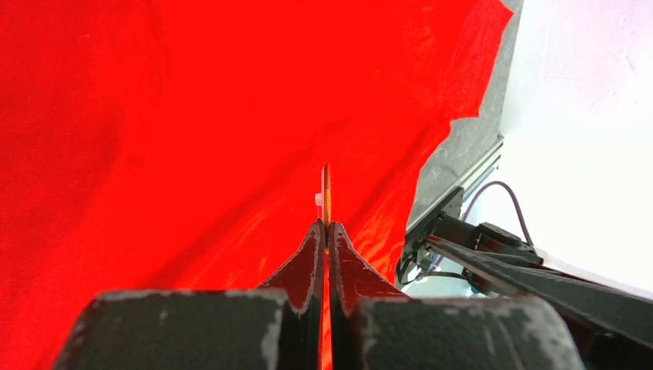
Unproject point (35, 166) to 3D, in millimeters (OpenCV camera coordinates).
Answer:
(-129, -9, 143)

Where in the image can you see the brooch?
(326, 189)

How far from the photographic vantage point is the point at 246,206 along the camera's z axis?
238 mm

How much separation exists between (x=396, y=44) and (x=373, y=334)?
32.1 cm

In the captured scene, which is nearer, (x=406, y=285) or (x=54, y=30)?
(x=54, y=30)

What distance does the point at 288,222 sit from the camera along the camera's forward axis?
276 millimetres

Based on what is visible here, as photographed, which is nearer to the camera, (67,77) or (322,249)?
(322,249)

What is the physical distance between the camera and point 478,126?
0.562 meters

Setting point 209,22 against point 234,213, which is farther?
point 234,213

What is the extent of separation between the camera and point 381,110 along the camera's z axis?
326 millimetres

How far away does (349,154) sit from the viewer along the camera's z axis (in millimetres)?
309

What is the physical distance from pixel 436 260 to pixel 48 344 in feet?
1.765

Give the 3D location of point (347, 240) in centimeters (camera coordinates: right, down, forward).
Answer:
(0.6, 1.9, 11.9)

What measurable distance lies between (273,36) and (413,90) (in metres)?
0.192

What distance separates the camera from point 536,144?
66.4 cm

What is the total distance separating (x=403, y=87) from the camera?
0.343 meters

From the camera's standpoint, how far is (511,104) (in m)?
0.657

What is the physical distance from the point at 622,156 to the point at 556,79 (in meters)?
0.175
